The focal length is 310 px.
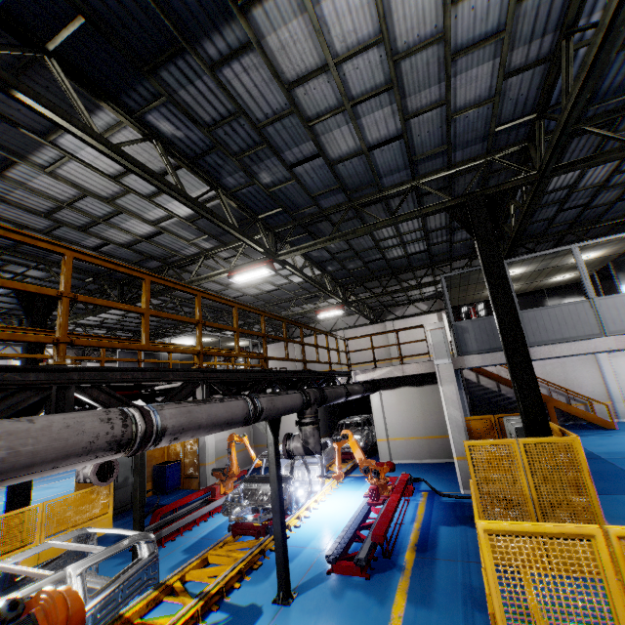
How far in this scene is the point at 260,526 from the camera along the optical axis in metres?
7.95

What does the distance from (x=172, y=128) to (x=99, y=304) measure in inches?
181

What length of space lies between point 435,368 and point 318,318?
49.2 feet

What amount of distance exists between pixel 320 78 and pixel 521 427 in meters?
8.98

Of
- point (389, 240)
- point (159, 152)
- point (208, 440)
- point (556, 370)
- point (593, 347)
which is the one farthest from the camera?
point (556, 370)

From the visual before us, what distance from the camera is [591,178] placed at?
10000 millimetres

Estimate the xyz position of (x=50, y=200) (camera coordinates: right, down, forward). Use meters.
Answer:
(-6.71, -2.86, 8.00)

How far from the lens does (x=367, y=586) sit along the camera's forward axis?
5859 millimetres

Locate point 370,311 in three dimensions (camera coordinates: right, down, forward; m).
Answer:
(4.31, -0.11, 23.20)

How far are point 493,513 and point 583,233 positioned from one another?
46.3 feet

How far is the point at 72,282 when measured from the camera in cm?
1317

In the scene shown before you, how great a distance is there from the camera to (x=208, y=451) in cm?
1394

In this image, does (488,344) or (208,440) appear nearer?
(488,344)

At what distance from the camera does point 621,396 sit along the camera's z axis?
695 inches

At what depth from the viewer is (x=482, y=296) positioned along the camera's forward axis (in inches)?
600

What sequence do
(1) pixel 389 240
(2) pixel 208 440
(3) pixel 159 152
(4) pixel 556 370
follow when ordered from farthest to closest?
1. (4) pixel 556 370
2. (2) pixel 208 440
3. (1) pixel 389 240
4. (3) pixel 159 152

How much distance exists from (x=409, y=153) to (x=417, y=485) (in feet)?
34.9

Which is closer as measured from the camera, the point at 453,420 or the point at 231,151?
the point at 231,151

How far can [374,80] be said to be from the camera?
5918 mm

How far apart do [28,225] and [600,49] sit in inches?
521

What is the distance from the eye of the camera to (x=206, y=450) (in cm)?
1392

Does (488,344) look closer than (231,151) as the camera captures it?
No

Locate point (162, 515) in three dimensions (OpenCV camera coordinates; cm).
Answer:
(-467, 631, 973)
